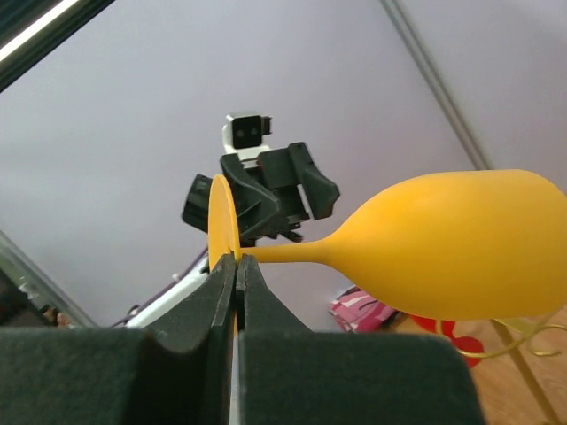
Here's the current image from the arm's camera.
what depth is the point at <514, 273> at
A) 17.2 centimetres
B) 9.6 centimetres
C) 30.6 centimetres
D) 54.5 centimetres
A)
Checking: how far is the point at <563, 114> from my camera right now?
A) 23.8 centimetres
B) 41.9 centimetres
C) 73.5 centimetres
C)
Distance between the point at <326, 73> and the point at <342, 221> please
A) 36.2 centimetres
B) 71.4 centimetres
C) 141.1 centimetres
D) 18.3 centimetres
A)
